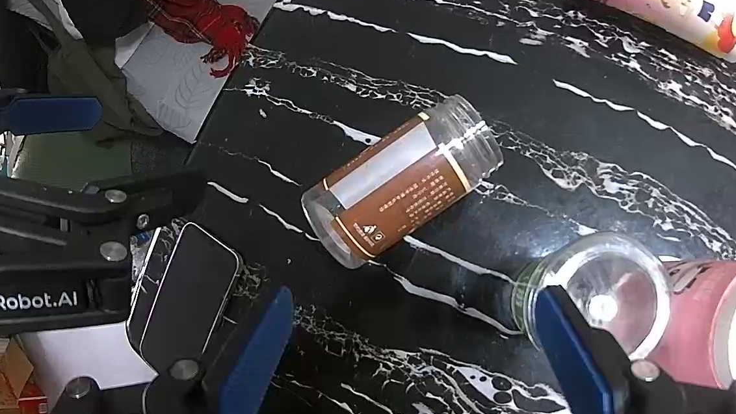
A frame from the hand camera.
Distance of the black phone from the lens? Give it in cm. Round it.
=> Approx. 29 cm
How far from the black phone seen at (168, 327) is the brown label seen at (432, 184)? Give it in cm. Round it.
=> Approx. 27 cm
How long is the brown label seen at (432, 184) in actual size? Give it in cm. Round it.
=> Approx. 8 cm
